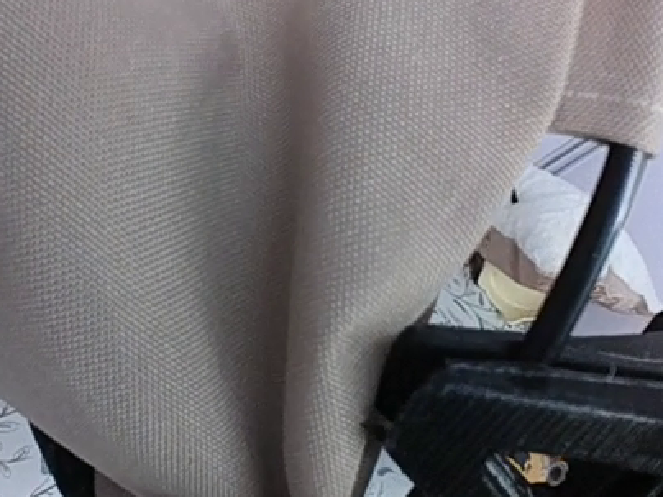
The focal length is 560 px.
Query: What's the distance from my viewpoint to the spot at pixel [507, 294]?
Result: roughly 80.3 centimeters
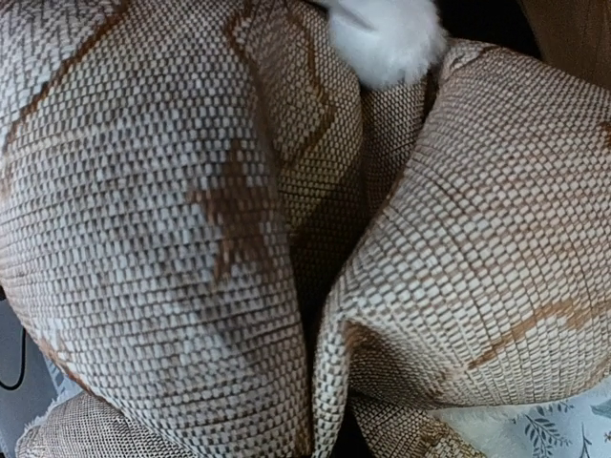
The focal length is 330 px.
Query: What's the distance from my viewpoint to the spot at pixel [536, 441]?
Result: roughly 16.7 centimeters
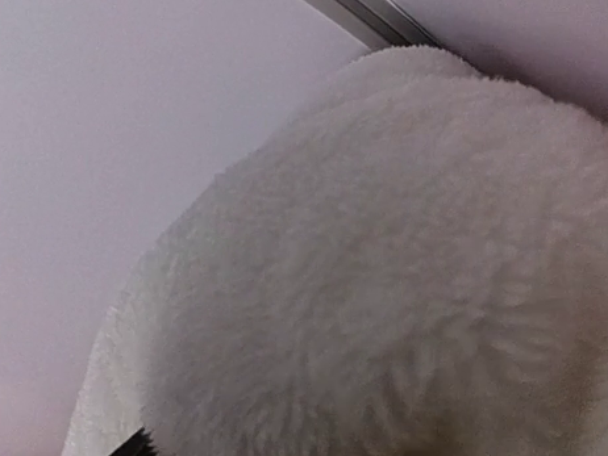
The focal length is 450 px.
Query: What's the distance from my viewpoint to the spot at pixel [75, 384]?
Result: roughly 45.0 centimeters
